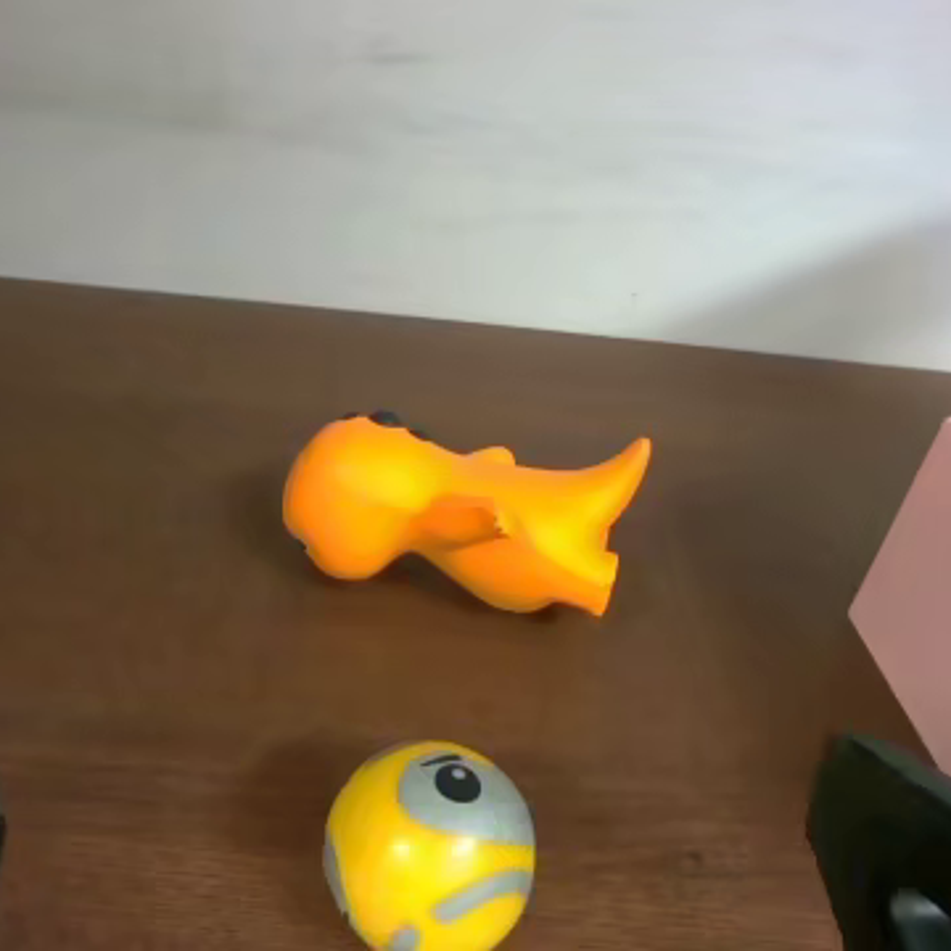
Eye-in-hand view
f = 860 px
**Question:** If the arm drove the camera straight at either of the orange toy or the yellow ball at the same speed, which would leave less time to stop before impact?
**Answer:** The yellow ball

**Question:** Suppose the picture is drawn on a screen starting at its top row. Which shows up first, the yellow ball or the orange toy?
**Answer:** The orange toy

**Question:** If you pan a magnifier downward starting at the photo's top edge, which of the orange toy or the yellow ball does it pass over first?
**Answer:** The orange toy

